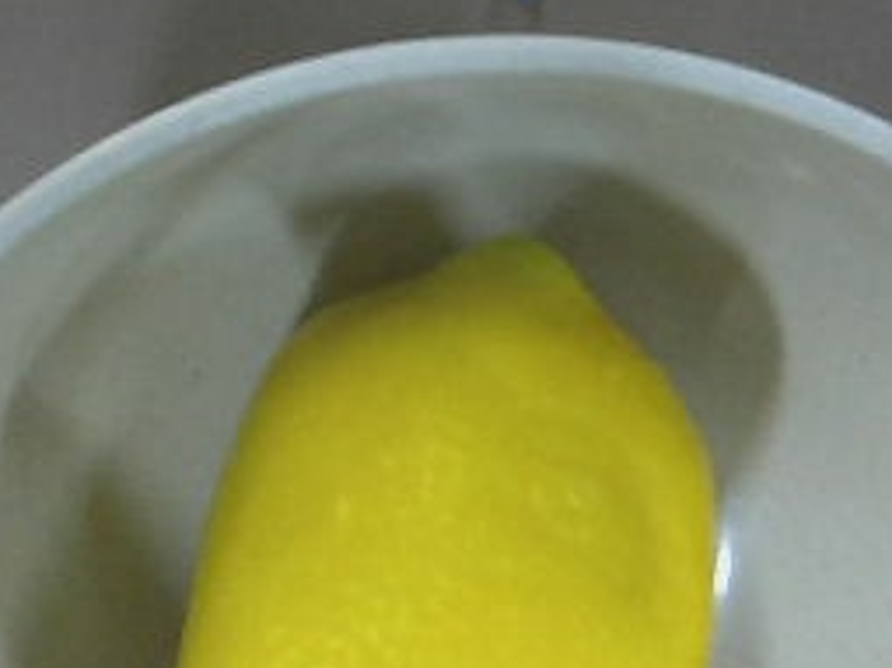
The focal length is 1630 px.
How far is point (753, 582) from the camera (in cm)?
22.1
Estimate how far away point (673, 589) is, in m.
0.17
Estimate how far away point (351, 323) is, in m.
0.18
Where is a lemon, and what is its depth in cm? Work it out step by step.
Location: (456, 582)
Endpoints: (200, 560), (703, 665)
Size in the image = √((703 - 200)² + (665 - 560)²) = 514 px
Actual size ≈ 5.6 cm
Depth = focal length × actual size / size in the image = 1630 × 5.6 / 514 = 17.8 cm
